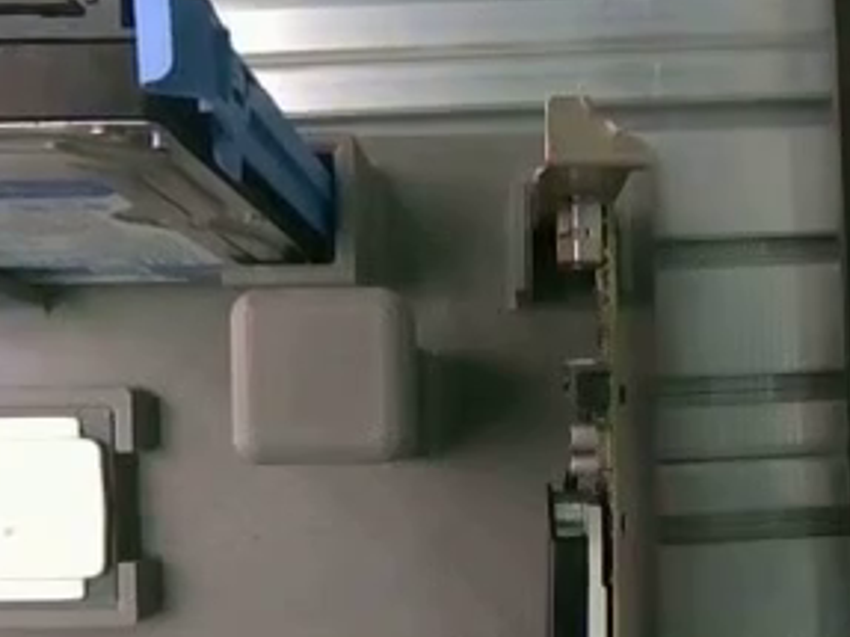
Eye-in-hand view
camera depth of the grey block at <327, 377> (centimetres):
19.0
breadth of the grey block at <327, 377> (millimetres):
30
